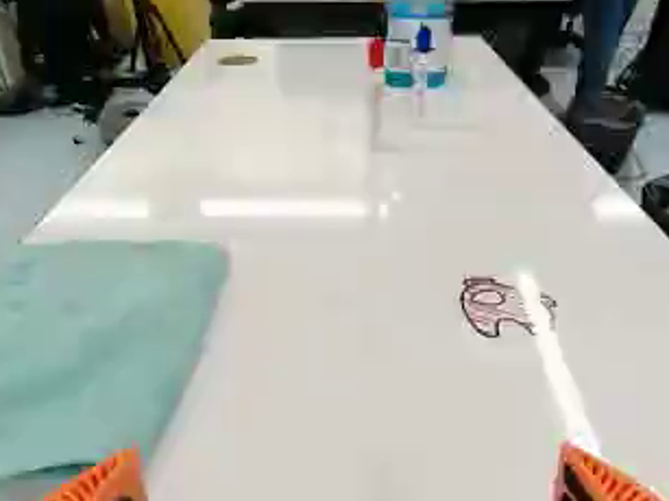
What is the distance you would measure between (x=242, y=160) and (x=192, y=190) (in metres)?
0.09

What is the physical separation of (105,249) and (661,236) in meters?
0.48

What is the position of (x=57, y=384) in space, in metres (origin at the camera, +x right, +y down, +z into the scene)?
(-0.157, 0.076, 0.288)

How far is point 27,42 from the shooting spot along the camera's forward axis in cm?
358.3

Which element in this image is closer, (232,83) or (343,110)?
(343,110)

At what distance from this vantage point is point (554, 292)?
387 mm

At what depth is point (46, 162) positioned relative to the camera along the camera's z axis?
9.104ft

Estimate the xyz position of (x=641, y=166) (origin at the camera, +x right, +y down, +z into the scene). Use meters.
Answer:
(1.511, -0.398, 2.638)

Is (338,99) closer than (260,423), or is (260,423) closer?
(260,423)

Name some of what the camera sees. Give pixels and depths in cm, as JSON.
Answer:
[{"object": "green towel", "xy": [53, 349], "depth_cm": 31.7}, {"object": "red drawing", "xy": [497, 303], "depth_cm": 37.4}]

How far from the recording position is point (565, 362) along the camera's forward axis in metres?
0.32

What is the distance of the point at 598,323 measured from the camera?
0.35 metres

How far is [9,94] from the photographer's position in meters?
3.49

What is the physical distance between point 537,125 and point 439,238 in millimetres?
362

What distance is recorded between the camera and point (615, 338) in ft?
1.11

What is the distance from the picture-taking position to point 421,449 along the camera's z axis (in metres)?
0.25

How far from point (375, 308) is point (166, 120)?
1.672ft

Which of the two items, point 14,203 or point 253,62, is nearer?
point 253,62
